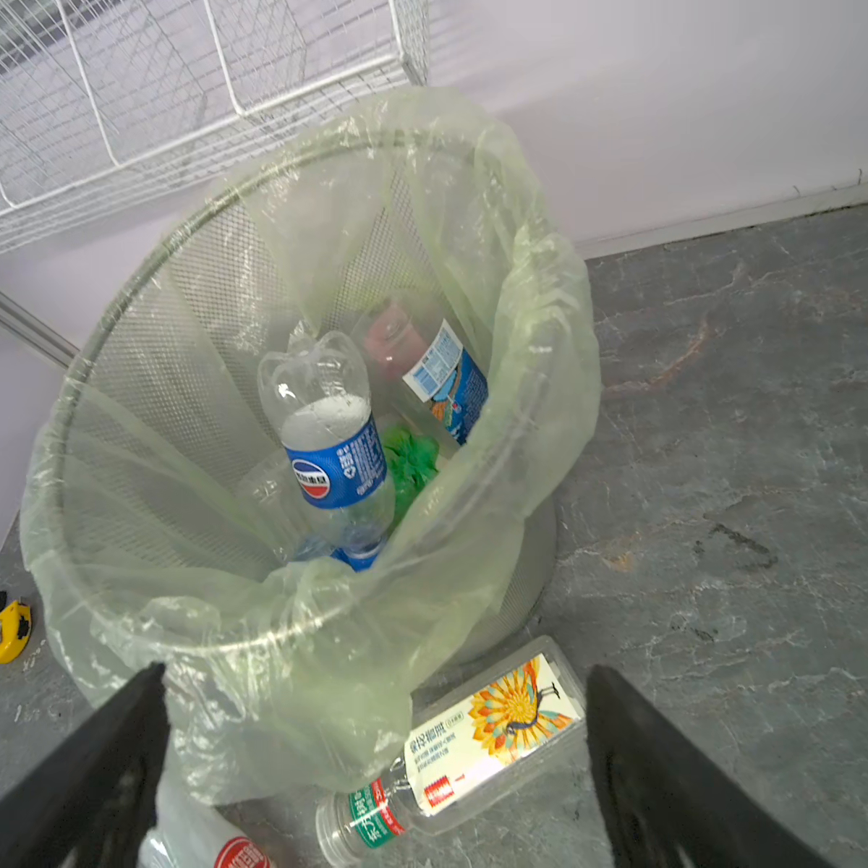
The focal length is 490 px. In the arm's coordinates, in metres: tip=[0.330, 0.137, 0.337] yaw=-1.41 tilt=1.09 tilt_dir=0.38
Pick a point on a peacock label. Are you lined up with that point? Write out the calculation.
Peacock label: at (494, 728)
Spot straight below the gripper: (538, 737)
Gap right in the image: about -0.026 m
Gap up in the image: about 0.005 m
Image right, in the arm's axes = (cos(yaw), sin(yaw)) = (cos(-1.41), sin(-1.41)) = (0.160, -0.987)
Image up, in the arm's axes = (-sin(yaw), cos(yaw)) = (0.987, 0.160)
Move = gap right * image right + gap up * image up = -0.026 * (0.160, -0.987) + 0.005 * (0.987, 0.160) = (0.001, 0.026) m
Target = tip + move = (0.330, 0.137) + (0.001, 0.026) = (0.331, 0.163) m
Distance to move = sqrt(0.001^2 + 0.026^2) = 0.026 m
Lined up (within 0.02 m)? 0.026 >= 0.02, so no
